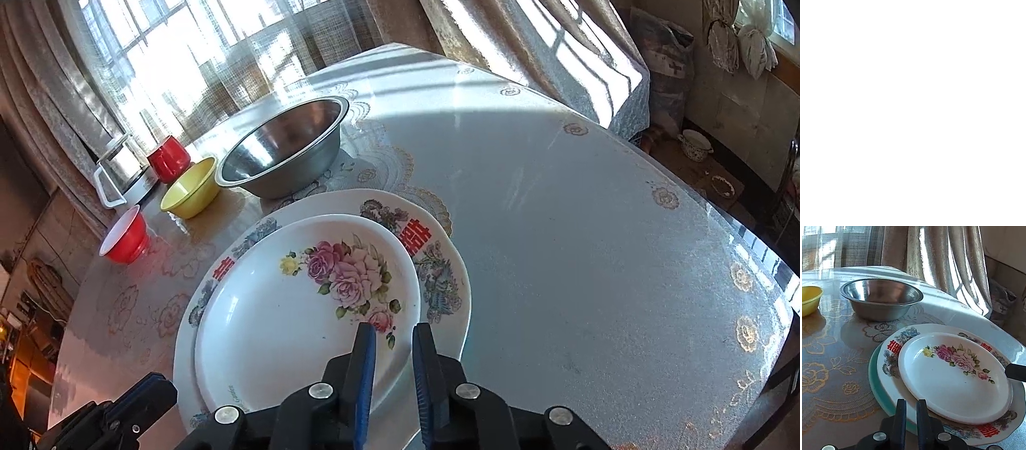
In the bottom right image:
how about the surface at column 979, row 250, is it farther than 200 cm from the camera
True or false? False
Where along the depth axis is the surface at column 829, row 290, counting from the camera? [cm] The camera sees the surface at column 829, row 290 at a depth of 43.8 cm.
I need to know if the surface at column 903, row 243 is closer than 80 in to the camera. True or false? True
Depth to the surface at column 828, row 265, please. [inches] In this image, the depth of the surface at column 828, row 265 is roughly 34.7 in.
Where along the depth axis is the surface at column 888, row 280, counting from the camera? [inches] The range from the camera to the surface at column 888, row 280 is 15.5 in.
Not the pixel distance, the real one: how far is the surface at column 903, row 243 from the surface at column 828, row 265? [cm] The real-world distance between the surface at column 903, row 243 and the surface at column 828, row 265 is approximately 49.3 cm.
